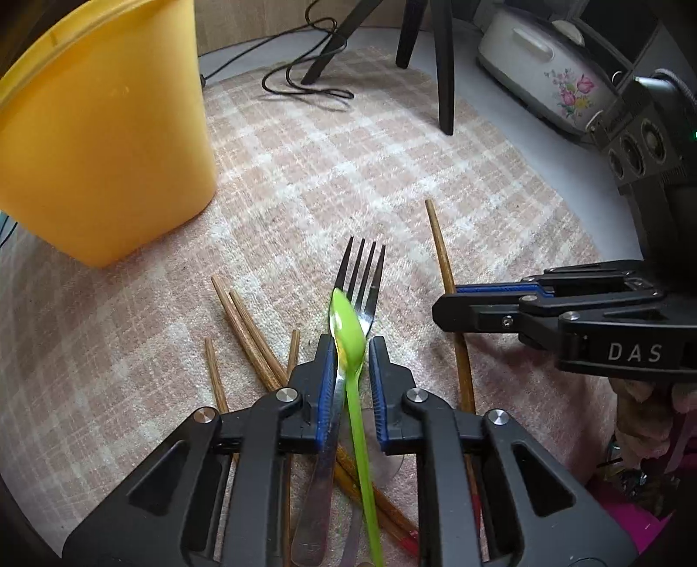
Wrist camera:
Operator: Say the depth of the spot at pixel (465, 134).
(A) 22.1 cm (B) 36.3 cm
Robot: (A)
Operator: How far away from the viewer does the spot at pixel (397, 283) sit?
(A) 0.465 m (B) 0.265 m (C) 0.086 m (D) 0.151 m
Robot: (D)
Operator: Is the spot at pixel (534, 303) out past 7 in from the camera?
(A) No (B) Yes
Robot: (A)
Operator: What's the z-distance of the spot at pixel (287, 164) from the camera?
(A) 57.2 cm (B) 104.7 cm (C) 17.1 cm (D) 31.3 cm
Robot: (C)
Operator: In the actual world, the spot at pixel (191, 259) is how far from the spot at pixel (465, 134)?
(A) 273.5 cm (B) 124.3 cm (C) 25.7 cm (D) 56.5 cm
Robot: (C)
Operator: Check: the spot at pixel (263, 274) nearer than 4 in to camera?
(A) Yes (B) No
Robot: (B)
